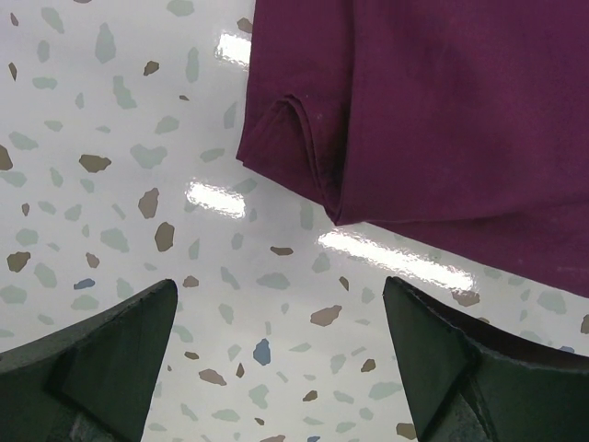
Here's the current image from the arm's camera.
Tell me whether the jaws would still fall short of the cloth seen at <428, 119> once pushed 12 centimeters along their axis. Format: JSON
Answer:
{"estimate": false}
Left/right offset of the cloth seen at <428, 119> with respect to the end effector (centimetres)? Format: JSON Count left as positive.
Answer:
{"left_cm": -7.9}
